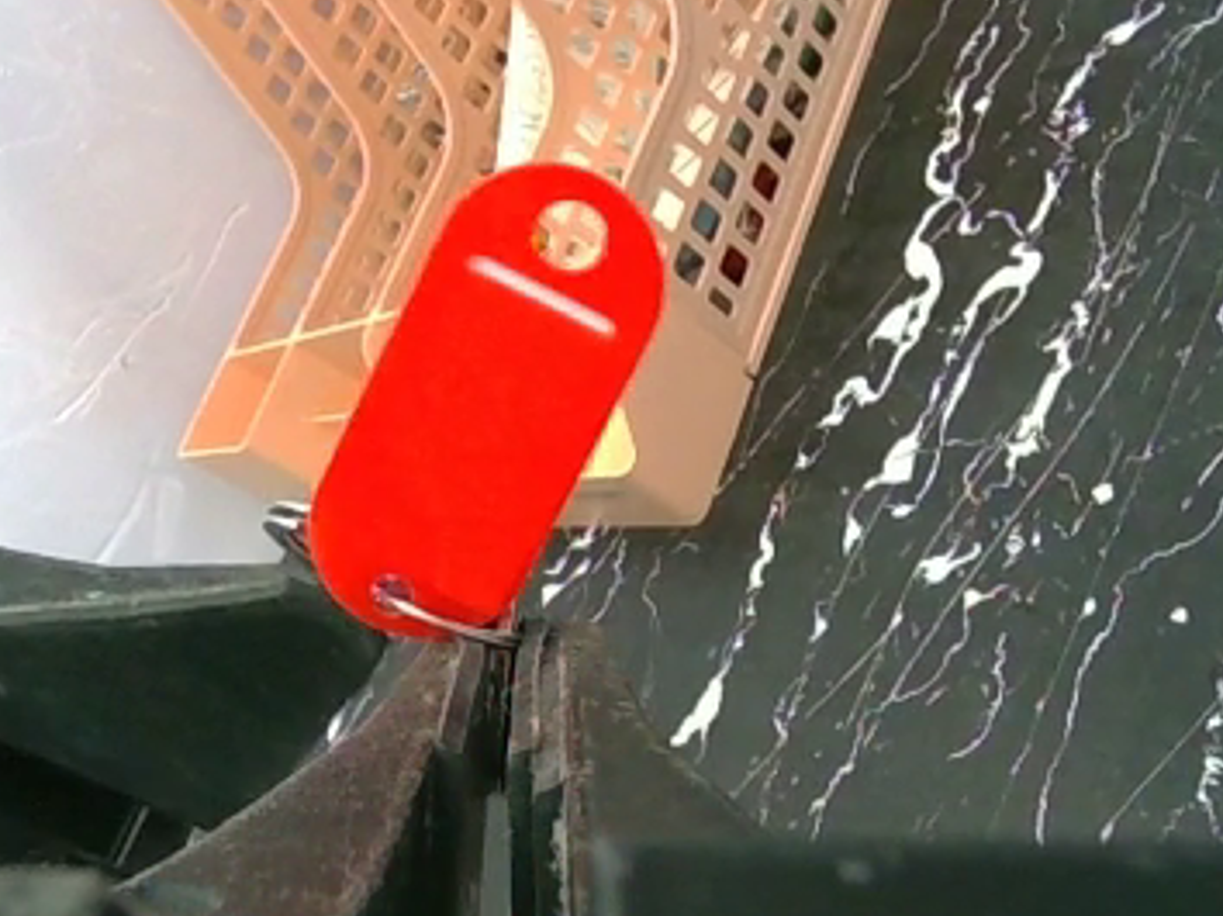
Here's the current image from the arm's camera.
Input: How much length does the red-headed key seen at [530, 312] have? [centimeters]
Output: 5.2 centimeters
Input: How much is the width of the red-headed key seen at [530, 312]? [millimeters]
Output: 24 millimeters
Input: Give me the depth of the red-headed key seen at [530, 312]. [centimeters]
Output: 14.3 centimeters
